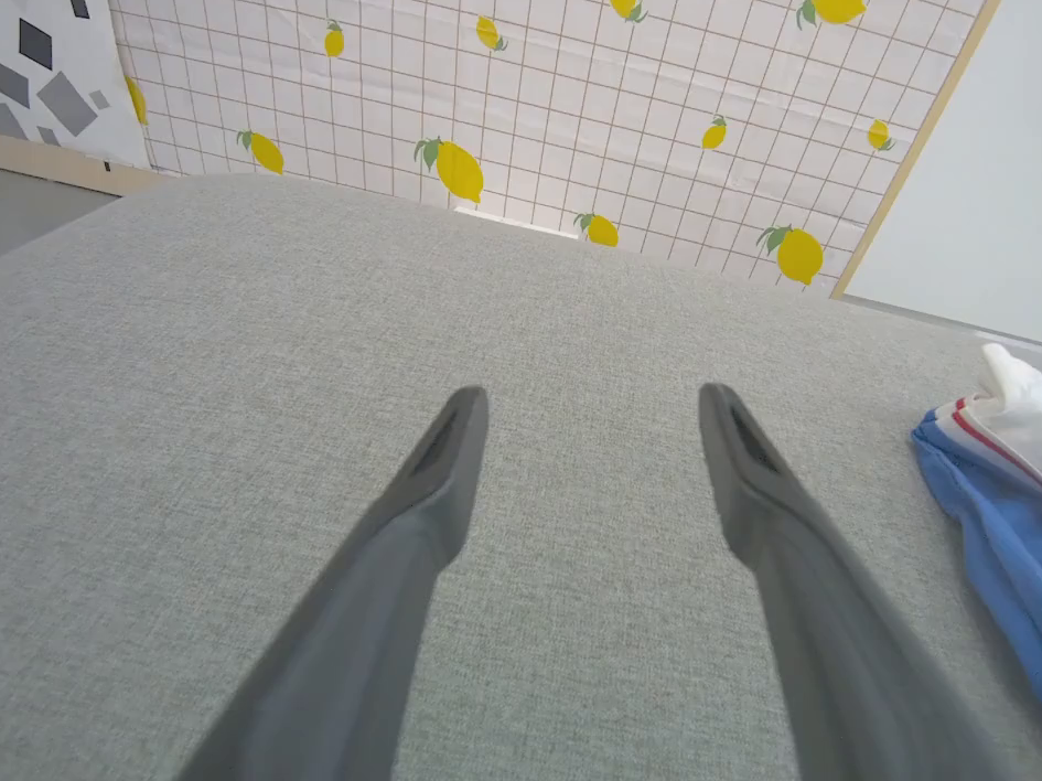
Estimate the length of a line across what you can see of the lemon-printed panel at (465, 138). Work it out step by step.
True size ≈ 125.0 cm
Endpoints: (146, 138), (914, 138)
Size in pixels = 914 - 146 = 768 px
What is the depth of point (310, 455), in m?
0.205
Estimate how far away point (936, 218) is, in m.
0.999
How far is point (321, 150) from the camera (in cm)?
89.2
